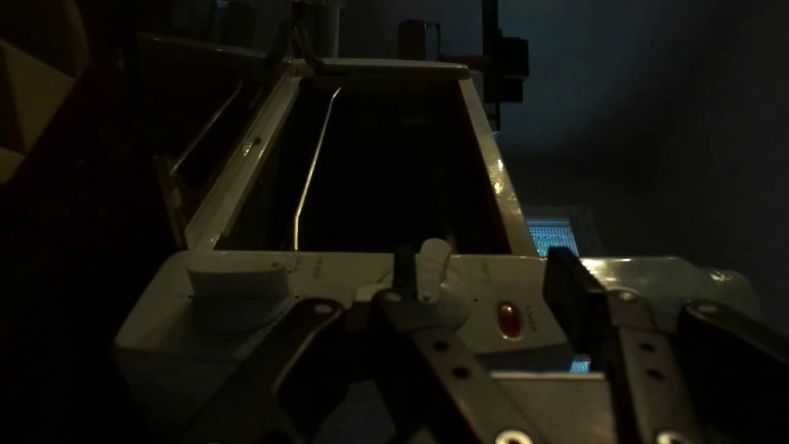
To move the view from the end knob over to the red light, should the camera pan right or left?
right
Moving from the red light to the pale control strip, does the horizontal pixel coordinate increase?
no
Is the end knob closer to the right or left edge of the photo?
left
